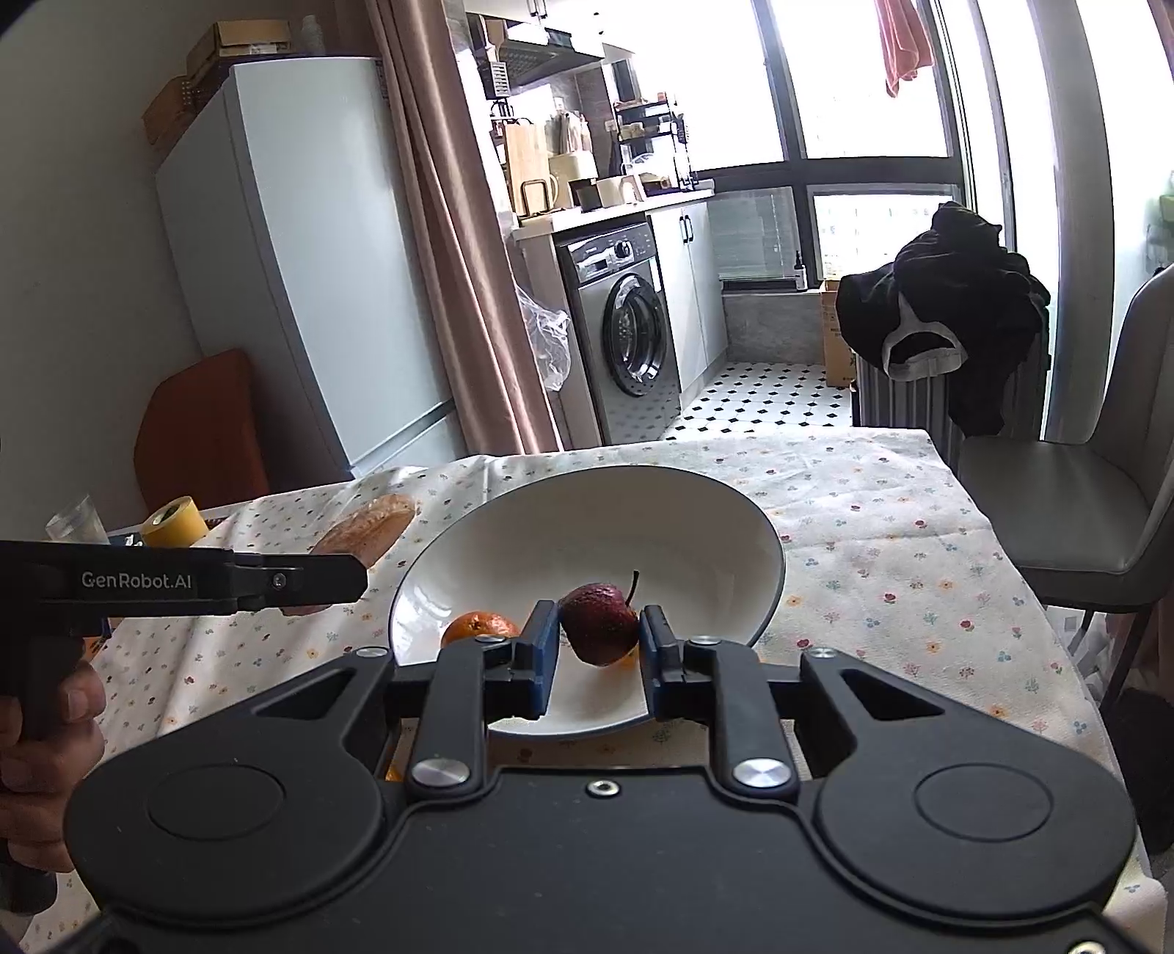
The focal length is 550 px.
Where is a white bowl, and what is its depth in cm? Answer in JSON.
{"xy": [706, 555], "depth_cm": 29.8}
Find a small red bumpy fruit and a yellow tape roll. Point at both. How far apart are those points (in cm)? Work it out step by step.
Small red bumpy fruit: pixel (601, 627), depth: about 12.5 cm
Yellow tape roll: pixel (177, 525), depth: about 45.2 cm
Offset across the image: about 45.4 cm
Depth offset = 45.2 - 12.5 = 32.7 cm
Straight-line distance = sqrt(offset across the image^2 + depth offset^2) = sqrt(45.4^2 + 32.7^2) = 56.0 cm
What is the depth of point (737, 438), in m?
0.446
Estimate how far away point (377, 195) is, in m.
0.965
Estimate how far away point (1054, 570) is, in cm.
57.5
